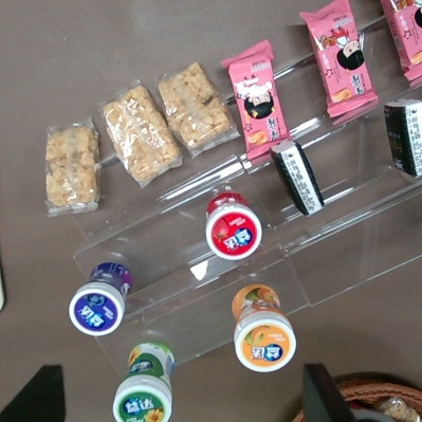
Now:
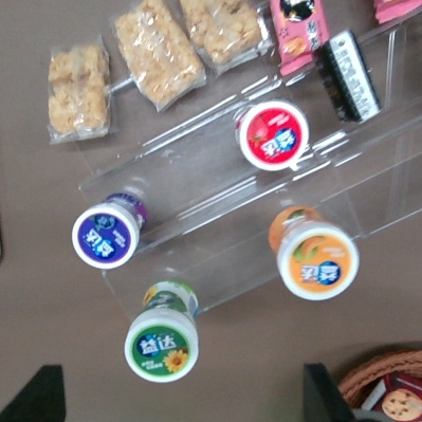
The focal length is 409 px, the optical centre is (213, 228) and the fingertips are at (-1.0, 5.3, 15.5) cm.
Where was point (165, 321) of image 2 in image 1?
[145, 387]
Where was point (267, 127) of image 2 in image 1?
[228, 227]
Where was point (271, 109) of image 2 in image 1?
[231, 213]
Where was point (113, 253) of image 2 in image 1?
[103, 323]
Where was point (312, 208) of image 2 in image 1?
[267, 285]
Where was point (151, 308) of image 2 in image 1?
[134, 374]
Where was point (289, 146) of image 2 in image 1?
[246, 241]
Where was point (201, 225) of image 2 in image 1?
[176, 298]
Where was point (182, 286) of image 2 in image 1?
[161, 346]
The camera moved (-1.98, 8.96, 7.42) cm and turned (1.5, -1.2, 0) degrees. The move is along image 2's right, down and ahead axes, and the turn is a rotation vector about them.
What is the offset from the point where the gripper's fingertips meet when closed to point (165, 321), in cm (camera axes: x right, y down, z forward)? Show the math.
Same point in image 1: (145, 387)
Lens distortion: small
Without the rotation = (145, 387) rotated by (-1.5, 1.2, 0) degrees = (153, 399)
Shift in y = 399 − 321 = 78 px
Pixels from centre = 399 − 228 = 171 px
Depth = (focal length × move down − pixels from centre × move ahead) / shift = (409 × 8.96 − 171 × 7.42) / 78 = (3664.64 − 1268.82) / 78 = 2395.82 / 78 = 30.7 cm
Right of the camera = (x − centre x) × depth / focal length = (165 − 213) × 30.7 / 409 = -3.6 cm
Down from the camera = (y − centre y) × depth / focal length = (321 − 228) × 30.7 / 409 = 7.0 cm
Offset = (right, down, depth) − fingertips = (-3.6, 7.0, 30.7) − (-1.0, 5.3, 15.5) = (-2.6, 1.7, 15.2) cm
Is that point where the fingertips would close? no
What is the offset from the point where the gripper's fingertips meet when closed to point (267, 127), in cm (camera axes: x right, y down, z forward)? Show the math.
Same point in image 1: (228, 227)
Lens distortion: small
Without the rotation = (228, 227) rotated by (-1.5, 1.2, 0) degrees = (237, 238)
Shift in y = 238 − 127 = 111 px
Pixels from centre = 238 − 228 = 10 px
Depth = (focal length × move down − pixels from centre × move ahead) / shift = (409 × 8.96 − 10 × 7.42) / 111 = (3664.64 − 74.2) / 111 = 3590.44 / 111 = 32.3 cm
Right of the camera = (x − centre x) × depth / focal length = (267 − 213) × 32.3 / 409 = 4.3 cm
Down from the camera = (y − centre y) × depth / focal length = (127 − 228) × 32.3 / 409 = -8.0 cm
Offset = (right, down, depth) − fingertips = (4.3, -8.0, 32.3) − (-1.0, 5.3, 15.5) = (5.3, -13.3, 16.8) cm
Is that point where the fingertips would close? no
